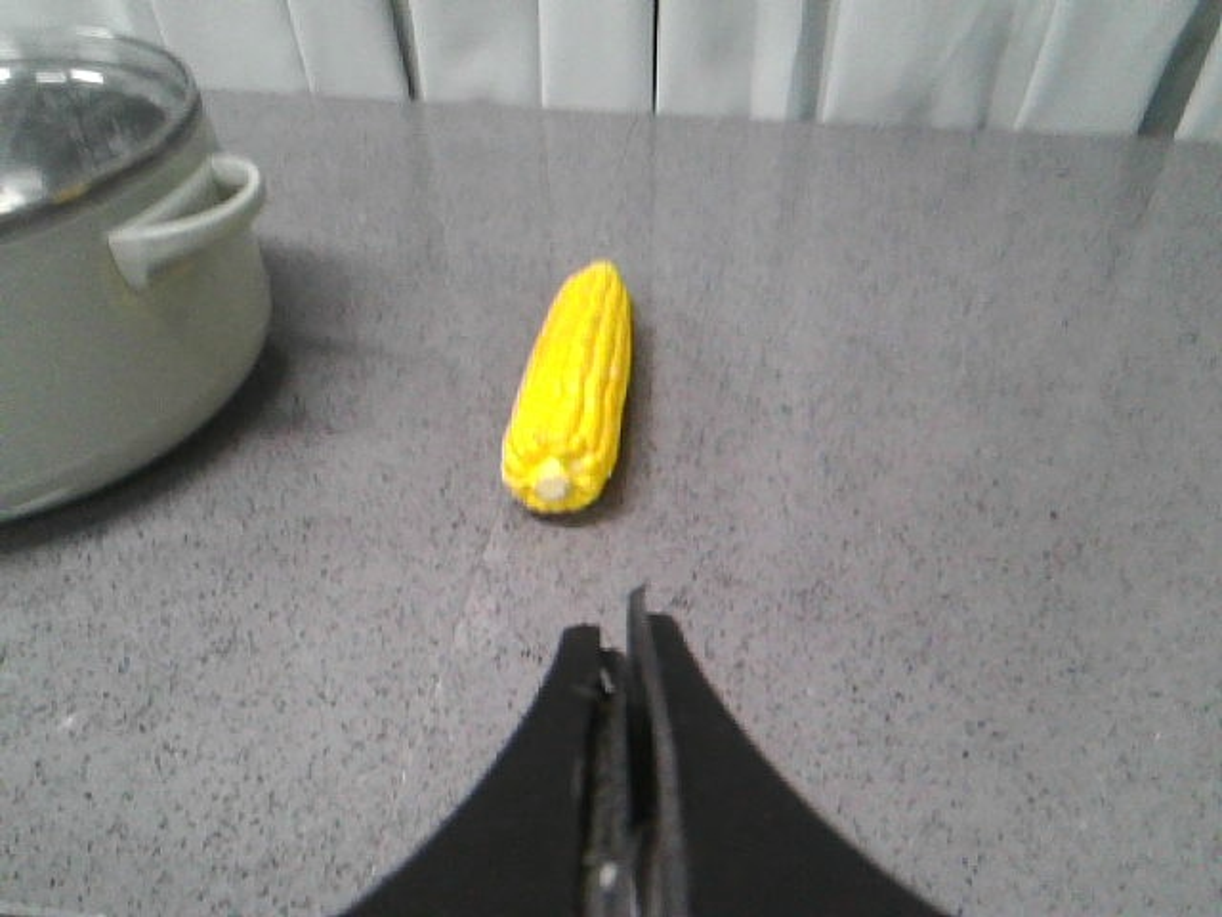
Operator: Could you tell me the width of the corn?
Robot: About 45 millimeters.
